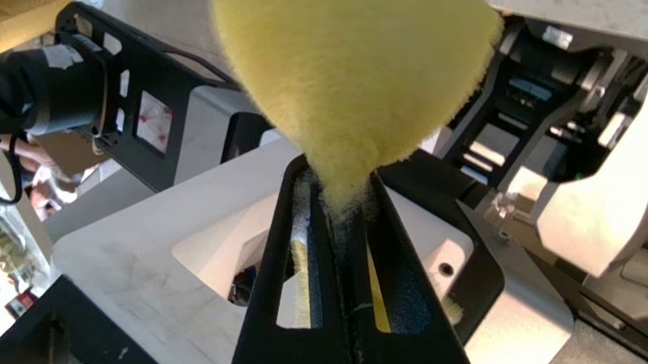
The straight-line distance between the surface at (x=642, y=217) and the surface at (x=567, y=223) is thirteen centimetres.
Seen from the camera, the surface at (x=642, y=217) lies at a depth of ninety-five centimetres.
Between the surface at (x=513, y=150) and the surface at (x=204, y=342), the one more in the foreground is the surface at (x=204, y=342).
Between the surface at (x=630, y=18) and the surface at (x=167, y=208), the one that comes first in depth is the surface at (x=630, y=18).
Out of the surface at (x=128, y=245) and the surface at (x=567, y=223), the one further from the camera is the surface at (x=567, y=223).
